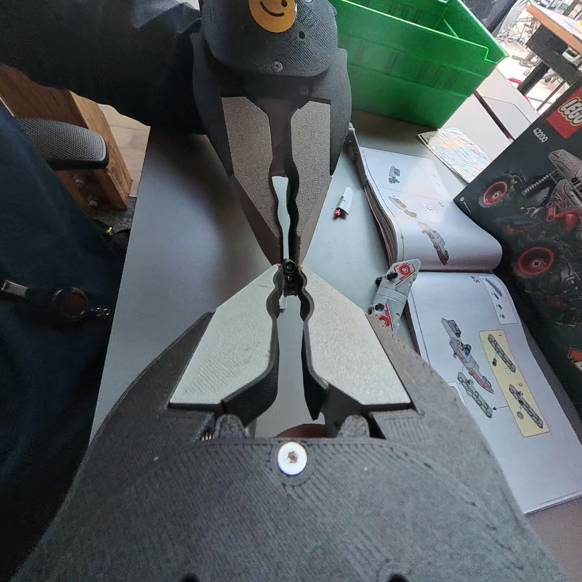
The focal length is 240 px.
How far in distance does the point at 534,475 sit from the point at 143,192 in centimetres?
39.2

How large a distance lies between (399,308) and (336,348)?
5.86 inches

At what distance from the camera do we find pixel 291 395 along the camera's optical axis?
0.173 metres

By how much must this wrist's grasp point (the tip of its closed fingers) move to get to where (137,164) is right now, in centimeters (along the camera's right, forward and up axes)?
(-76.4, 106.0, 61.5)

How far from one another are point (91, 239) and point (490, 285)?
418 mm

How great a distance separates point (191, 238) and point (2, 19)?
0.710ft

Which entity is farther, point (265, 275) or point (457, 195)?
point (457, 195)

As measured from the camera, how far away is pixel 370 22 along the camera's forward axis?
0.278 m

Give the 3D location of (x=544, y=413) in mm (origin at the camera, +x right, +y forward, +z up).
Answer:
(217, 209, -105)

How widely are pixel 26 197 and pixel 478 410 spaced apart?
0.392 m

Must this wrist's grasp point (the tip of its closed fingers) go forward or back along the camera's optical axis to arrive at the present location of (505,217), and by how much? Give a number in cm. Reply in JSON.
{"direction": "forward", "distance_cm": 10.8}

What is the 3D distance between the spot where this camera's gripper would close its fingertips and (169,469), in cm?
11.8

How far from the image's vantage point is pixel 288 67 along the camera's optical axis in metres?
0.135

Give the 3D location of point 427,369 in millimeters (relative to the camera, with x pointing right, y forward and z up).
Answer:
(41, 74, -24)

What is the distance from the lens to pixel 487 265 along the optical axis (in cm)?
26.2

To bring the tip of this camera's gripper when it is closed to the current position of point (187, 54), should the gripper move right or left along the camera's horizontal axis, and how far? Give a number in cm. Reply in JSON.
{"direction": "left", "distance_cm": 8.6}

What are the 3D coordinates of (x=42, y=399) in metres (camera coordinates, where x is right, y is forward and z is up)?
(-0.184, 0.181, -0.081)

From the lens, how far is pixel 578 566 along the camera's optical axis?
0.536 ft

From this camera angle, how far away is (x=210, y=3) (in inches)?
4.93

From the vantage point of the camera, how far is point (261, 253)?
0.220 meters

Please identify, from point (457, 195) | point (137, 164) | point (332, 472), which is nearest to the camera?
point (332, 472)

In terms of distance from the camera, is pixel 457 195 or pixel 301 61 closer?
pixel 301 61

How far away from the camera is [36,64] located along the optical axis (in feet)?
0.700

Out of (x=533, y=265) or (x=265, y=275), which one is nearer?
(x=265, y=275)

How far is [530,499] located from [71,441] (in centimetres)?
36.0

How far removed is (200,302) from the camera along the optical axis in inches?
7.41

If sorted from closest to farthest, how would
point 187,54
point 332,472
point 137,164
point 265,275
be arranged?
point 332,472
point 265,275
point 187,54
point 137,164
